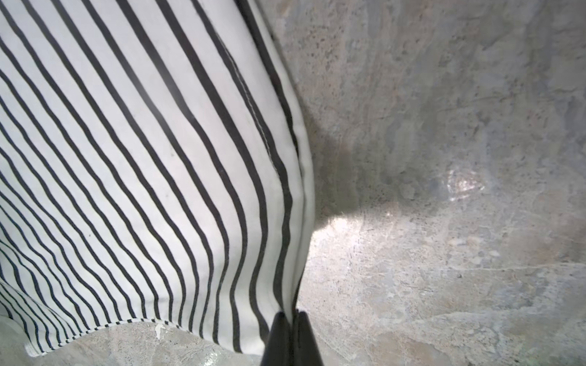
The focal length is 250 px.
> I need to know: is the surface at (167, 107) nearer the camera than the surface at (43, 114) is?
yes
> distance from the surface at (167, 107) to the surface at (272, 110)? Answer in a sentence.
The distance from the surface at (167, 107) to the surface at (272, 110) is 2.3 in.
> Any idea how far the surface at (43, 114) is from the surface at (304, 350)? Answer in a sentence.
Taking depth into account, the surface at (43, 114) and the surface at (304, 350) are 7.9 in apart.
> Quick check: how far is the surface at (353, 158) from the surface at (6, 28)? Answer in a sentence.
The distance from the surface at (353, 158) to the surface at (6, 28) is 8.0 in.
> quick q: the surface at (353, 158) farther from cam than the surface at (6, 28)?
no
